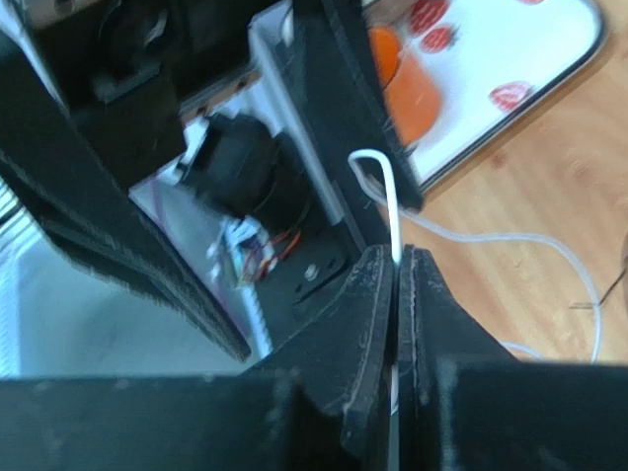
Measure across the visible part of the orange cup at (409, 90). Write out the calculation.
Actual size ≈ 10.7 cm
Opposite edges: (384, 27), (426, 133)
Size in pixels = √((426 - 384)² + (133 - 27)²) = 114 px
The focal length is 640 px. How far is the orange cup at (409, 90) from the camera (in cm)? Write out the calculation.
Distance from the camera = focal length × actual size / size in pixels = 640 × 10.7 / 114 = 60.1 cm
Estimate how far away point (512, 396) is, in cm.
3.3
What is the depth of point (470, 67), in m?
0.62
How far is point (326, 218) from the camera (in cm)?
62.0
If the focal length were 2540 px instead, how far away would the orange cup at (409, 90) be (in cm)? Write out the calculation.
Distance from the camera = focal length × actual size / size in pixels = 2540 × 10.7 / 114 = 238.4 cm
